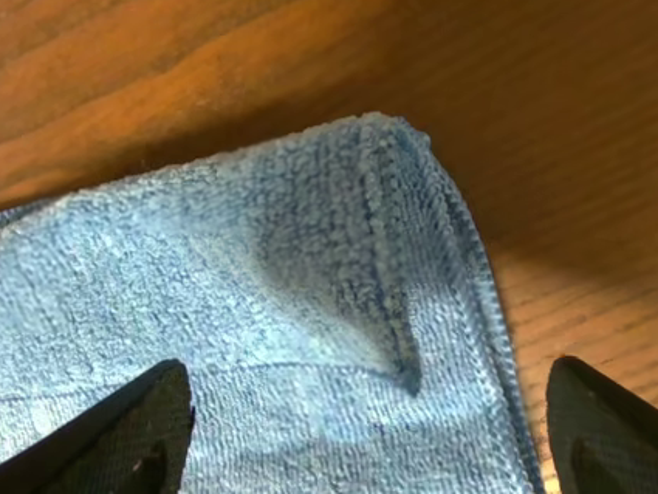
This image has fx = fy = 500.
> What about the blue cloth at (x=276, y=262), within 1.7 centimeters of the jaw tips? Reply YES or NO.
NO.
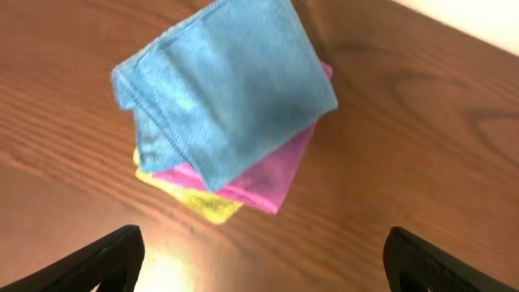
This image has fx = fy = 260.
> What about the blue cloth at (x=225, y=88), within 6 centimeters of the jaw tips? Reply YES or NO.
NO.
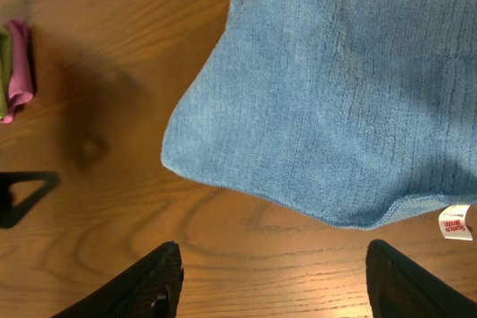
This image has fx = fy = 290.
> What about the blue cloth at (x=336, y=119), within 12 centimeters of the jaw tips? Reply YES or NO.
NO.
